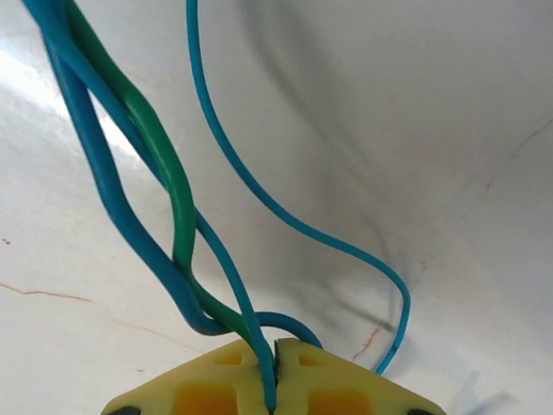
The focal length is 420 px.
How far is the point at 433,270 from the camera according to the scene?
4.23 inches

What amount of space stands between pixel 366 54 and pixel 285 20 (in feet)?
0.06

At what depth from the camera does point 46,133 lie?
87mm

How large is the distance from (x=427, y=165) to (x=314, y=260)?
35mm

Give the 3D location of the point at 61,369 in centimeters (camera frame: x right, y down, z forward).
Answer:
(-6.4, 4.8, 12.2)

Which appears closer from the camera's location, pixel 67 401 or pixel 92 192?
pixel 92 192

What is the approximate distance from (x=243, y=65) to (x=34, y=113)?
0.04m

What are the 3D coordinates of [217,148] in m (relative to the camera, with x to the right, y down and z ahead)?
(-0.013, -0.013, 0.090)

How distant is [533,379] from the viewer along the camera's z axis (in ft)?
0.42

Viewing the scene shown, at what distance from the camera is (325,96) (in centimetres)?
8.5

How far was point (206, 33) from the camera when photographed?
0.258ft

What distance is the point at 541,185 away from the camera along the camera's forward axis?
0.316ft

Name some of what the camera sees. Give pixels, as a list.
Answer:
- blue cable [105,185]

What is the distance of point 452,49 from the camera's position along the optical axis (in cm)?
8.1

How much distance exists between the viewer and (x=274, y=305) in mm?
112

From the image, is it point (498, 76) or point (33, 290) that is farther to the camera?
point (33, 290)

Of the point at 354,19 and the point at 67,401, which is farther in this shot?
the point at 67,401

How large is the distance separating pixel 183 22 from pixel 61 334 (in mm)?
90
